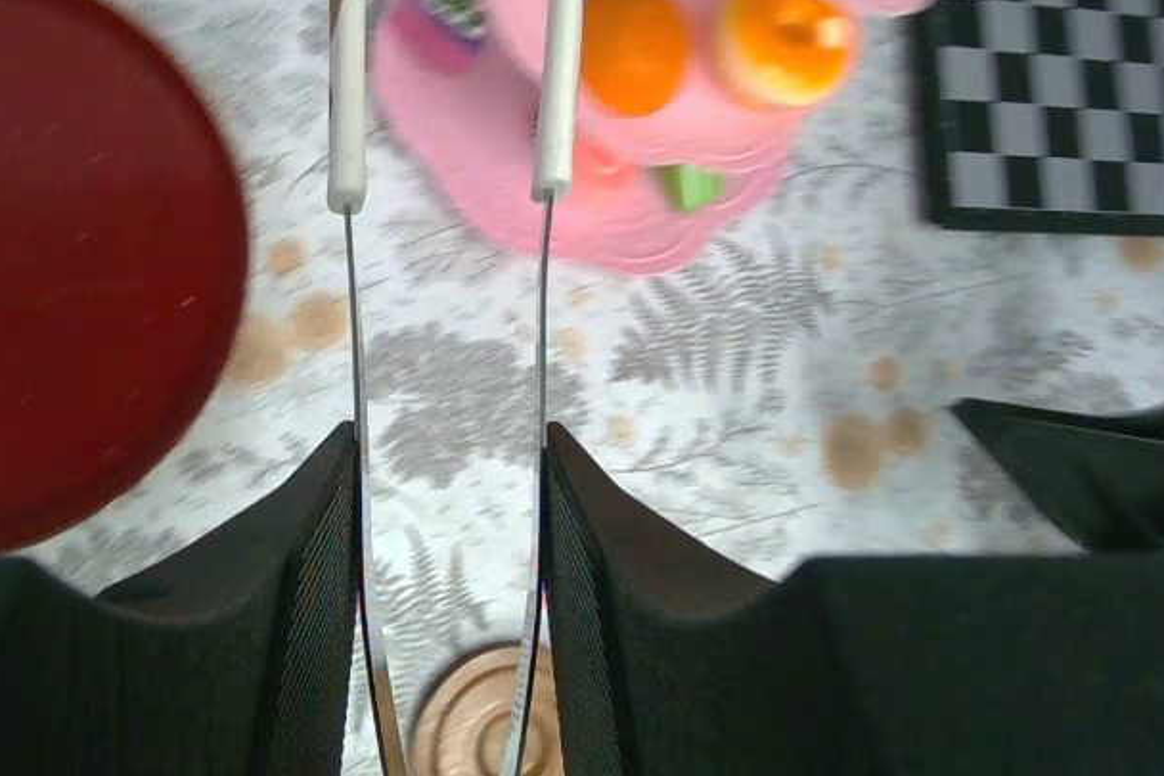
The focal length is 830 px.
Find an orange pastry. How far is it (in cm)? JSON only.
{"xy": [783, 35], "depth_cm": 37.5}
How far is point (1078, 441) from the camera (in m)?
0.363
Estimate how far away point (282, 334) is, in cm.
43.9
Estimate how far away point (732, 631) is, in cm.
4.4
